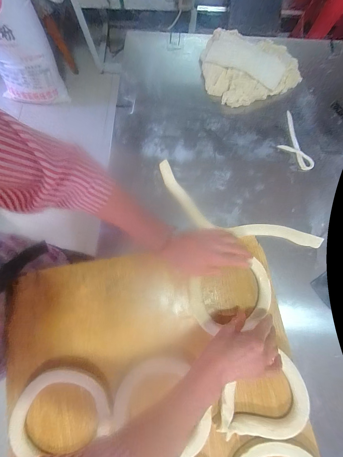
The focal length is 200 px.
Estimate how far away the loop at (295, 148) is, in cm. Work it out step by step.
Endpoints: (286, 111), (313, 167)
Physical size ≈ 14.4 cm
Apparent size = sqrt((313 - 286)^2 + (167 - 111)^2) = 62 px
Depth = focal length * physical size / apparent size = 200 * 14.4 / 62 = 46.5 cm
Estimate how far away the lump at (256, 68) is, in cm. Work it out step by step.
Endpoints: (200, 68), (298, 68)
Physical size ≈ 22.7 cm
Apparent size = 298 - 200 = 98 px
Depth = focal length * physical size / apparent size = 200 * 22.7 / 98 = 46.3 cm
